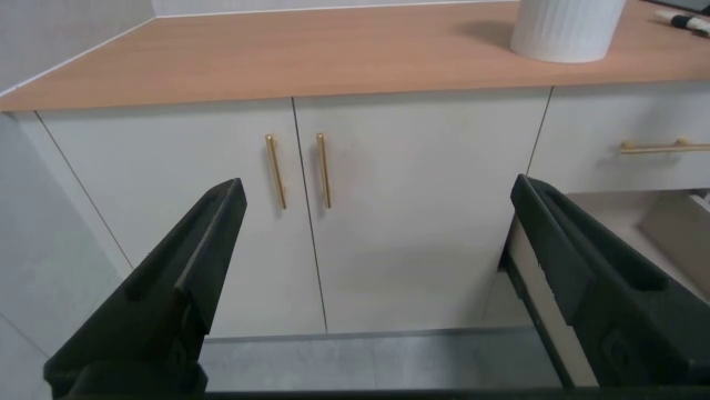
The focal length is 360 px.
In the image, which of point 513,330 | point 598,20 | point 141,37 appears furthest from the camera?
point 513,330

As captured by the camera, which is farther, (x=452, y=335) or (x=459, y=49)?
(x=452, y=335)

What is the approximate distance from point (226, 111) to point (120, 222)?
0.342 m

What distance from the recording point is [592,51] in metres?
0.575

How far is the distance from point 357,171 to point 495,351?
0.760m

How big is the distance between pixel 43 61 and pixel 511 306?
3.789ft

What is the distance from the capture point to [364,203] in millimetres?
697

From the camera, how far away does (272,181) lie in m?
0.652

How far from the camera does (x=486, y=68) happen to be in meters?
0.585

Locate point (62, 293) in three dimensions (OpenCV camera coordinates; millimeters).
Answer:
(-529, 166, 642)

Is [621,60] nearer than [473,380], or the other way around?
[621,60]

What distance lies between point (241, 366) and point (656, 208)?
1139 millimetres

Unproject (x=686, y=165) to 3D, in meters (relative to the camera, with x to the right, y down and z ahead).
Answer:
(0.644, -0.072, 0.683)

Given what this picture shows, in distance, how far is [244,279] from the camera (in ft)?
2.705

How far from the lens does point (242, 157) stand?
616 millimetres

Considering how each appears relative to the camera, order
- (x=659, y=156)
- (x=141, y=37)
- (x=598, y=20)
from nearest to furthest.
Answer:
(x=598, y=20) < (x=659, y=156) < (x=141, y=37)

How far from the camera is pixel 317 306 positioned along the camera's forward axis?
90.9cm

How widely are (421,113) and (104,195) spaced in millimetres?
581

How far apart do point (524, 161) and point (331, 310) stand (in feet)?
1.891

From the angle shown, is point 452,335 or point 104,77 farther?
point 452,335

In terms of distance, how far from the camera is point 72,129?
565 millimetres

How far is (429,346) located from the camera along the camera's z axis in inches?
42.34

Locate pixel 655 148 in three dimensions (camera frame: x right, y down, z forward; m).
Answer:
(0.534, -0.096, 0.626)
